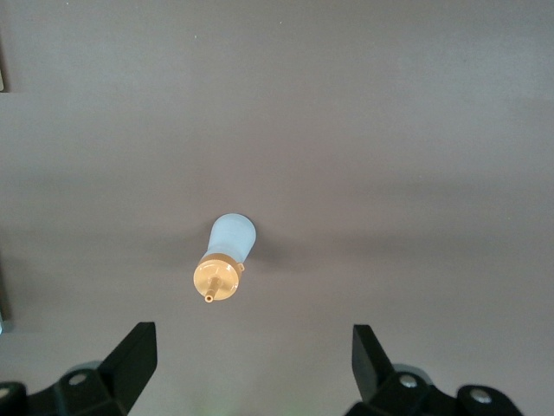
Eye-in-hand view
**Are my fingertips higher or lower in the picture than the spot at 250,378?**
higher

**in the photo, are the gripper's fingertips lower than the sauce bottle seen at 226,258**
yes

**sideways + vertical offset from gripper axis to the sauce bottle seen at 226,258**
4.9 centimeters left; 2.5 centimeters down

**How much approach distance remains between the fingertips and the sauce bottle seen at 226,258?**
23.0 centimeters

